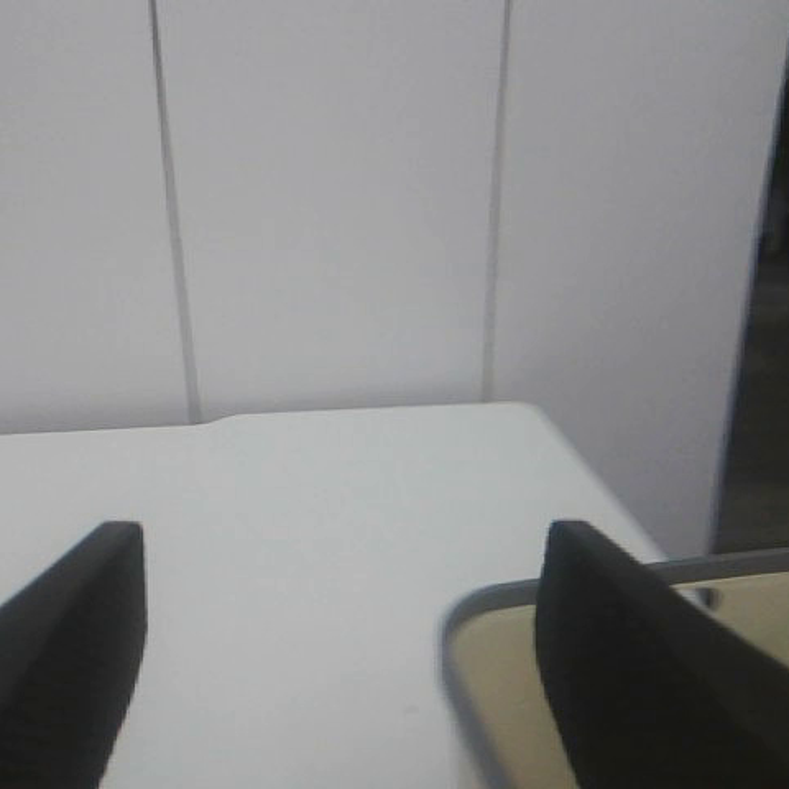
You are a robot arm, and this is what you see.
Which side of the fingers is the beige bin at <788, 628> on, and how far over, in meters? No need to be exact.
0.25m right
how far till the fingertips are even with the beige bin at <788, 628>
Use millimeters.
269mm
